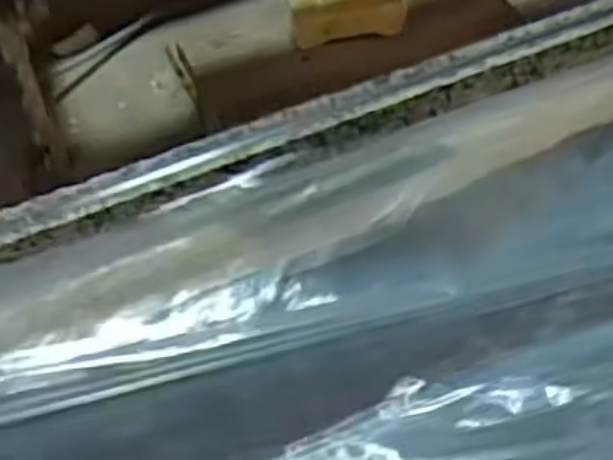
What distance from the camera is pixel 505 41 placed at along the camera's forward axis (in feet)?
1.323

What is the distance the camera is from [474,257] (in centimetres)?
34.9

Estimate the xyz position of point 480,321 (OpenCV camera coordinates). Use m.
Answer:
(0.063, 0.033, 0.337)

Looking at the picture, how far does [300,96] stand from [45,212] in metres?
0.113

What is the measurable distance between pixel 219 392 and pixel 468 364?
0.086 meters

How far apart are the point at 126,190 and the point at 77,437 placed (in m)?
0.101

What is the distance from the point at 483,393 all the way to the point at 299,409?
63 mm

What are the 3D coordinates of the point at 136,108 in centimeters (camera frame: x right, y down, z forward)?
(-7.6, -5.5, 44.1)

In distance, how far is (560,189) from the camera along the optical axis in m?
0.366

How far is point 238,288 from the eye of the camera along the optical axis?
338 mm

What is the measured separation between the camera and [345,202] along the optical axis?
351 mm

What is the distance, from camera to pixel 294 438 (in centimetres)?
31.6

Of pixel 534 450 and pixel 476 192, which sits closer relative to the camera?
pixel 534 450

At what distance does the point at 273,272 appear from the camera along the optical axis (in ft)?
1.118

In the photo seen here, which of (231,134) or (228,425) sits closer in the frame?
(228,425)

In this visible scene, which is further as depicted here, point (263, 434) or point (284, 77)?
point (284, 77)

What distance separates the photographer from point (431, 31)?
1.380 ft

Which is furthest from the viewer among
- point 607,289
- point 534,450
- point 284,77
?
point 284,77

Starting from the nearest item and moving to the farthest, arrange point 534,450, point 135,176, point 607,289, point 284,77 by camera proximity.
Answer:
1. point 534,450
2. point 607,289
3. point 135,176
4. point 284,77

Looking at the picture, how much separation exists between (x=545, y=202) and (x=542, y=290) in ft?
0.131

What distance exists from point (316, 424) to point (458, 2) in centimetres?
21.5

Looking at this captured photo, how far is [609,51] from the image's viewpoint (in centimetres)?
41.8

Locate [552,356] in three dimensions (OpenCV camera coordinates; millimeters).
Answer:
(87, 45, 324)
